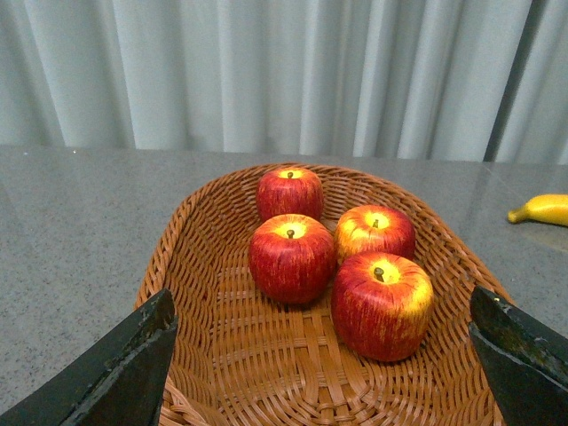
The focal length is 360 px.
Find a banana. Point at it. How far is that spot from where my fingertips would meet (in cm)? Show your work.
Where the fingertips would meet: at (314, 293), depth ≈ 10.2 cm
Banana: at (542, 208), depth ≈ 44.2 cm
Forward = object depth − fingertip depth = 44.2 − 10.2 = 34.0 cm
Right of the fingertips ≈ 31.7 cm
Down from the fingertips ≈ -3.4 cm
Distance = √(forward² + right² + down²) = √(34.0² + 31.7² + (-3.4)²) = 46.6 cm
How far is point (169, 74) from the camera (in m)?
0.609
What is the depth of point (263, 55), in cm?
59.5
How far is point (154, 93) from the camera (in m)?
0.615
